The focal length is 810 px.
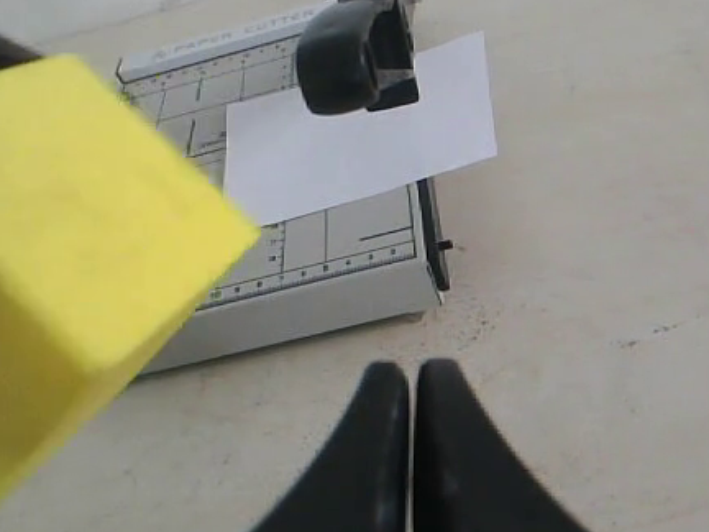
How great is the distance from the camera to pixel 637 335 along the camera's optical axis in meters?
0.32

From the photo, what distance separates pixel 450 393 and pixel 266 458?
0.811 feet

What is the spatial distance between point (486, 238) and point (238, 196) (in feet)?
0.40

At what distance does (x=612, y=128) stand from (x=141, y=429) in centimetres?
26.4

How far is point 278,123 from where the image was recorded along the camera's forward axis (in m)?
0.43

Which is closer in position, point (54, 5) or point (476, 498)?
point (476, 498)

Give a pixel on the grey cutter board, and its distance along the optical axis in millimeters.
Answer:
(311, 275), 345 millimeters

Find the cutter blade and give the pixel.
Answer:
[360, 46]

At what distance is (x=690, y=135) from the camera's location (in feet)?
1.23

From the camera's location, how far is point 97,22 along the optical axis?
2.149 feet

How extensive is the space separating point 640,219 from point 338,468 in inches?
11.77

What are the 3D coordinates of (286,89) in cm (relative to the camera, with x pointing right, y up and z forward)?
(-3.8, 9.7, 44.5)

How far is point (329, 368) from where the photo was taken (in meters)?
0.36

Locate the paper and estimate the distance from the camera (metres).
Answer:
[363, 137], 0.396 metres

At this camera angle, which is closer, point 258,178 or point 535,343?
point 535,343

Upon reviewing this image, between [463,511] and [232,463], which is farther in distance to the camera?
[232,463]

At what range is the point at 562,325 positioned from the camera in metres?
0.33

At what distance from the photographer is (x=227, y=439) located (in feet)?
1.16

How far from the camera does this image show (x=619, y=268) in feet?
1.12

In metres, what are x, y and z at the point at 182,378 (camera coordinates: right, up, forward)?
(-0.078, -0.051, 0.383)
